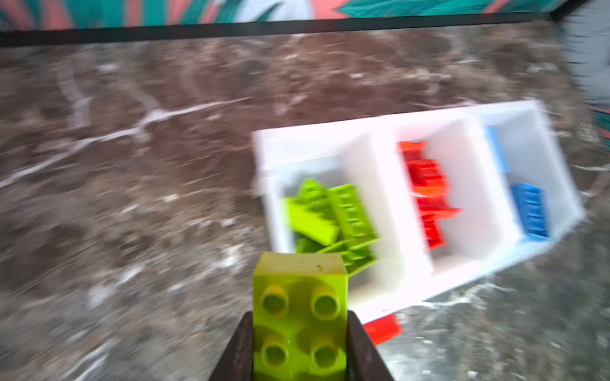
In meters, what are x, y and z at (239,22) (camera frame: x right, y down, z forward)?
(-0.090, -0.214, 0.326)

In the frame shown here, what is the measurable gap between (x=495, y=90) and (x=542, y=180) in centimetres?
17.7

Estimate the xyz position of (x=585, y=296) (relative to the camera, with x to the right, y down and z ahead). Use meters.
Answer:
(0.422, 0.149, 0.386)

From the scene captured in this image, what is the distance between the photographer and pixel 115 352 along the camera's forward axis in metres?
0.212

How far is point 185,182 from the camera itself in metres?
0.252

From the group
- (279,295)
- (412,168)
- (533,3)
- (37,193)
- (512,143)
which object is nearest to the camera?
(279,295)

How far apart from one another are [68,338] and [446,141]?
417 millimetres

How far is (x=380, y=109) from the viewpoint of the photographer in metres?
0.342

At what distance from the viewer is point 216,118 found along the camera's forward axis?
0.273 meters

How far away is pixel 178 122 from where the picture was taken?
0.260m

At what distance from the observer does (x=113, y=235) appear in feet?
0.741

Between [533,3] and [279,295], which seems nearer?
[279,295]

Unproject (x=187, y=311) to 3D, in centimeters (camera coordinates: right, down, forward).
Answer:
(-11.1, 10.6, 23.3)

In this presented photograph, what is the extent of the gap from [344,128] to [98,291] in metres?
0.260

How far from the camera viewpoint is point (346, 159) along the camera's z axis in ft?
0.941

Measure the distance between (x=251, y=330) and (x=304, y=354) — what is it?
0.018m

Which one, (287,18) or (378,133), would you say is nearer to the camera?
(378,133)

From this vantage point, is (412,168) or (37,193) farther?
(412,168)

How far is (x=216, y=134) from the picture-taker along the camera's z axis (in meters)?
0.270

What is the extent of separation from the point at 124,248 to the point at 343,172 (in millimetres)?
239

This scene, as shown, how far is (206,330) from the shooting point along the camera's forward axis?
0.769ft

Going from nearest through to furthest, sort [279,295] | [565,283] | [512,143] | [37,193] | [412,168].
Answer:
[279,295], [37,193], [412,168], [512,143], [565,283]

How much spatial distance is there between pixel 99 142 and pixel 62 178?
0.144ft
